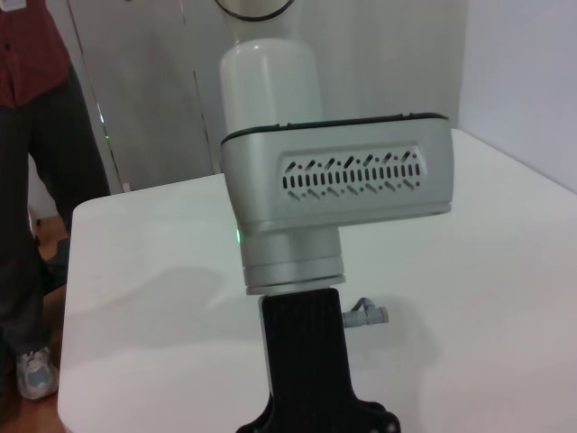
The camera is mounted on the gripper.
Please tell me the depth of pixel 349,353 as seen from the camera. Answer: In camera coordinates, pixel 349,353 has a depth of 45.4 centimeters.
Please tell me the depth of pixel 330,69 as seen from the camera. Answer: In camera coordinates, pixel 330,69 has a depth of 156.0 centimeters.
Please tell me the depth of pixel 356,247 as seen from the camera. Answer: In camera coordinates, pixel 356,247 has a depth of 58.7 centimeters.
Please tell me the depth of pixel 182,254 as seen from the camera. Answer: In camera coordinates, pixel 182,254 has a depth of 59.7 centimeters.
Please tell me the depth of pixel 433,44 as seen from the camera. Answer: In camera coordinates, pixel 433,44 has a depth of 109.4 centimeters.
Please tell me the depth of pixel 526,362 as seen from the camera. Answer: In camera coordinates, pixel 526,362 has a depth of 43.4 centimeters.
